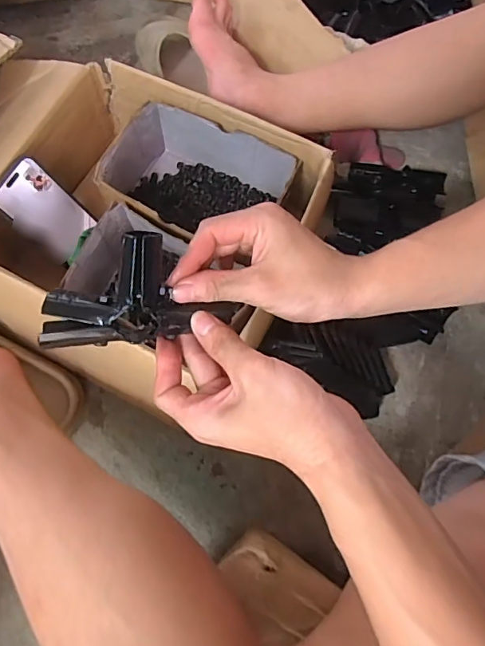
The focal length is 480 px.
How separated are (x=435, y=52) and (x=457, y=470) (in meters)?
0.429

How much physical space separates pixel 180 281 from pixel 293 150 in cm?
28.7

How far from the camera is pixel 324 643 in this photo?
34.1cm

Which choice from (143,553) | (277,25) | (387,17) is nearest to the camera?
(143,553)

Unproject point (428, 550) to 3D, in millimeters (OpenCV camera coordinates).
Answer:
(99, 117, 290)

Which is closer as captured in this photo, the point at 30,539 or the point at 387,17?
the point at 30,539

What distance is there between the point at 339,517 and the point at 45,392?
35.8 centimetres

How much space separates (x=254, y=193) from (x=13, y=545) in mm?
455

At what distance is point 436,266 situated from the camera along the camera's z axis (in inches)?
13.39

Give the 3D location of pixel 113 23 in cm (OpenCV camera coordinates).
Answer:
(-22.6, -52.6, 73.9)

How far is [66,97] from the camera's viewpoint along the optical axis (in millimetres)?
523

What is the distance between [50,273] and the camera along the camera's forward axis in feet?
1.847

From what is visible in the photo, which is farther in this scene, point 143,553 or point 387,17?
point 387,17

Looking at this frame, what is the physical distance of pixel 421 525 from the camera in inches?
11.64

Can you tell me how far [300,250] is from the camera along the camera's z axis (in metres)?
0.322

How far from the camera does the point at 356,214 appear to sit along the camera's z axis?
2.016 feet

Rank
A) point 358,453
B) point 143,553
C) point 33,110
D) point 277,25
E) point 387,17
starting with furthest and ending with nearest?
1. point 387,17
2. point 277,25
3. point 33,110
4. point 143,553
5. point 358,453

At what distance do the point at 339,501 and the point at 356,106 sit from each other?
0.438 metres

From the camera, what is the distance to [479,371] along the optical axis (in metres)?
0.594

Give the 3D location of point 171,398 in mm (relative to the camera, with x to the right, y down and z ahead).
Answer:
(-49, 46, 337)

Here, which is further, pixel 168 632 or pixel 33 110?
pixel 33 110

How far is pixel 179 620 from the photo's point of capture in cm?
34.1

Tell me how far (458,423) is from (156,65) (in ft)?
1.978
